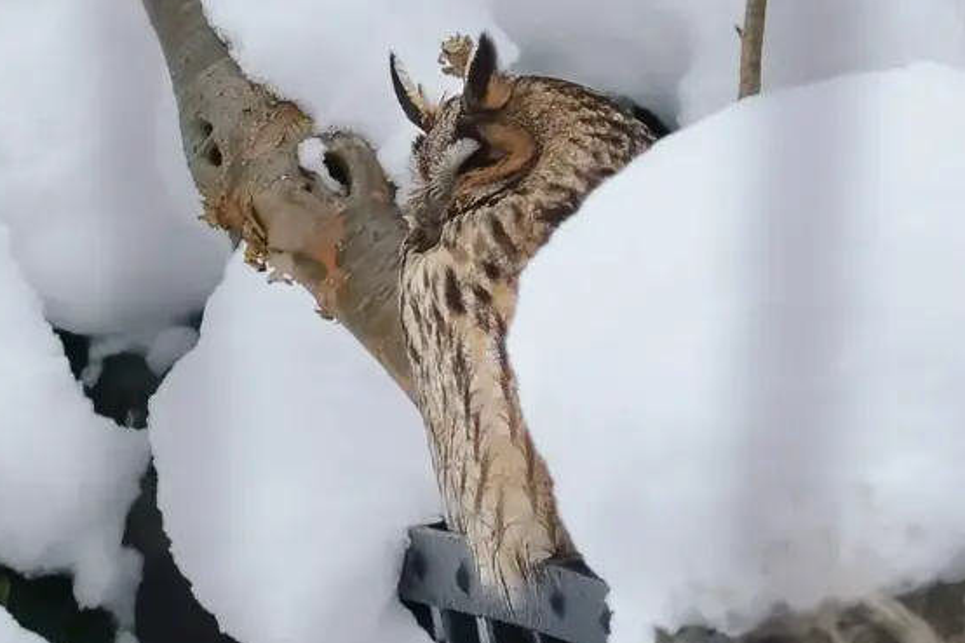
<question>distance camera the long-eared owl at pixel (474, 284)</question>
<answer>~96.7 cm</answer>
